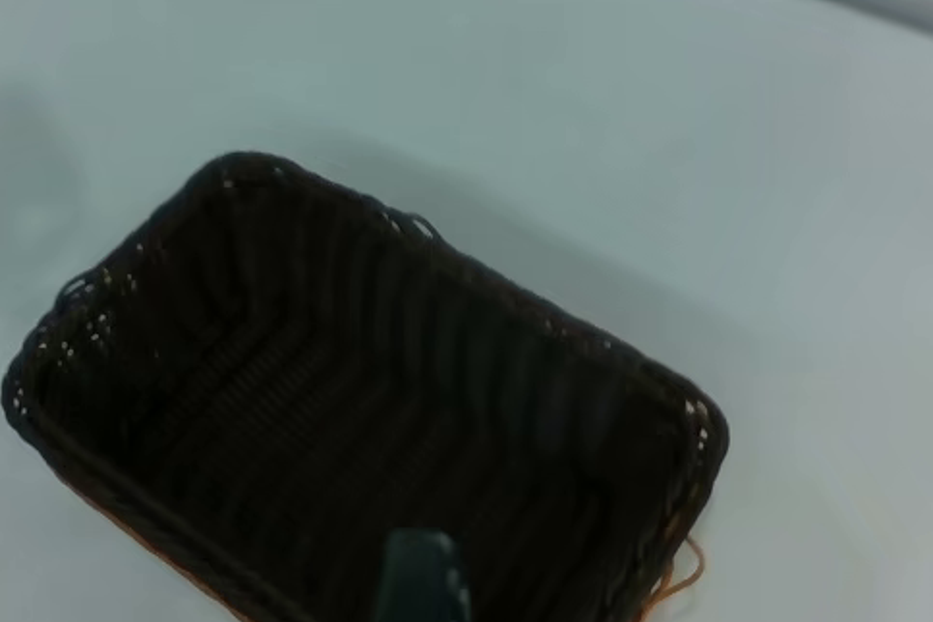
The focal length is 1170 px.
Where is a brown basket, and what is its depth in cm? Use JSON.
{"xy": [284, 377], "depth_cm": 68.7}
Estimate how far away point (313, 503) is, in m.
0.655
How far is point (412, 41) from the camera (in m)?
0.764
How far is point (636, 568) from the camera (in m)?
0.501
